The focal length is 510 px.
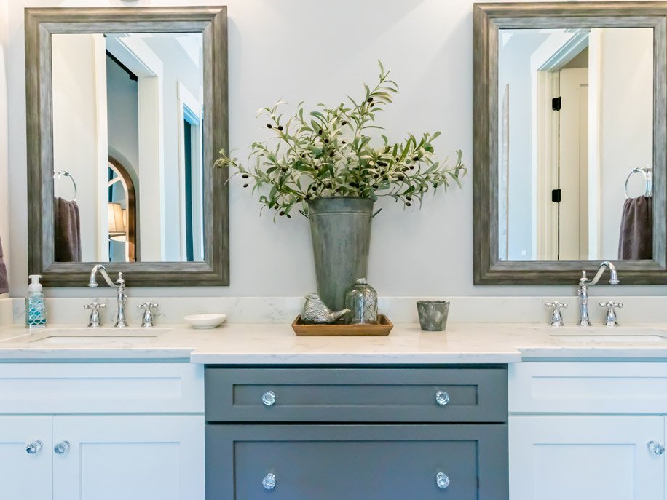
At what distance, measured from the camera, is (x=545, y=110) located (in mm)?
1783

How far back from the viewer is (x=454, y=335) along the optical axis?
1.54 metres

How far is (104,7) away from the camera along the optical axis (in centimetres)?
183

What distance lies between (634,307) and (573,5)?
1073 millimetres

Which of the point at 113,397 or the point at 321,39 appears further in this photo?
the point at 321,39

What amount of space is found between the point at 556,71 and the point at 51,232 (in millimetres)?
1864

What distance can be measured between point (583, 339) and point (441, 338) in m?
0.52

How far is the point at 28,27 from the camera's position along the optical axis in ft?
5.99

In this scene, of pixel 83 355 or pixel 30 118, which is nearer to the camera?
pixel 83 355

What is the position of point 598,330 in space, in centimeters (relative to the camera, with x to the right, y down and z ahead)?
(86, 27, 166)

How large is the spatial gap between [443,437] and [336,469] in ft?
0.90

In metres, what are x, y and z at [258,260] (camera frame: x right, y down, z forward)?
(-0.27, 0.04, 1.81)

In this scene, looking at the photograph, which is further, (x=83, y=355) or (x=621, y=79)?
(x=621, y=79)

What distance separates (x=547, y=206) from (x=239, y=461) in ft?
4.28

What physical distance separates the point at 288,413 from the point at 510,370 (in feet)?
1.85

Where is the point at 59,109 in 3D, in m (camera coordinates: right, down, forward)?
(-0.97, -0.50, 1.84)

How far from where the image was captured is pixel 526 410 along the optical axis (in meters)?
1.29

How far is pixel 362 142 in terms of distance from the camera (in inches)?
66.9

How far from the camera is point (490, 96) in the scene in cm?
178

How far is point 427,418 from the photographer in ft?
4.08

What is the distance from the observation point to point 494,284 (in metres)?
1.79
